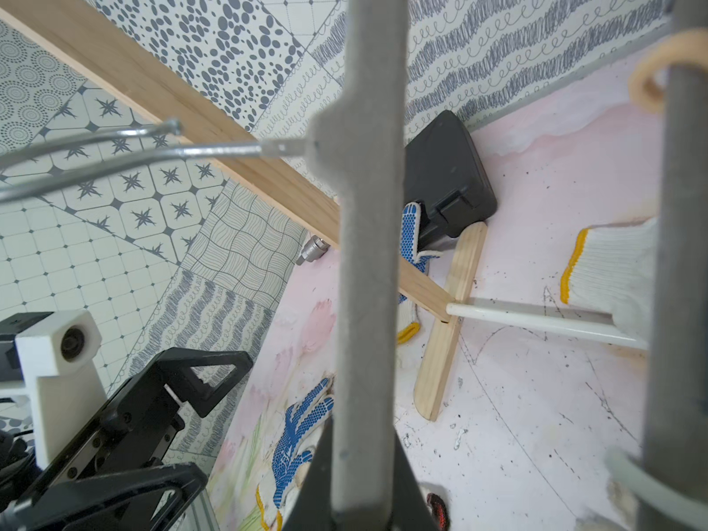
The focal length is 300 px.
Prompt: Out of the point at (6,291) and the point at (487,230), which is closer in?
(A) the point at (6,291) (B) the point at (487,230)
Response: B

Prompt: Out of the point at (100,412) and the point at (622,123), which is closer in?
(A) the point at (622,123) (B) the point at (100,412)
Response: B

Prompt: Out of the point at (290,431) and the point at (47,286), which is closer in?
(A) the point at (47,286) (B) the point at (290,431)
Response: B

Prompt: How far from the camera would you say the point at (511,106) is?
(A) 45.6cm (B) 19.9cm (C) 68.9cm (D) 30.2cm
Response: A

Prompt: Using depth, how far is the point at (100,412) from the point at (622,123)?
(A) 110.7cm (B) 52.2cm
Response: B

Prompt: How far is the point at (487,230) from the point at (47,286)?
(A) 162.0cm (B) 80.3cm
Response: B

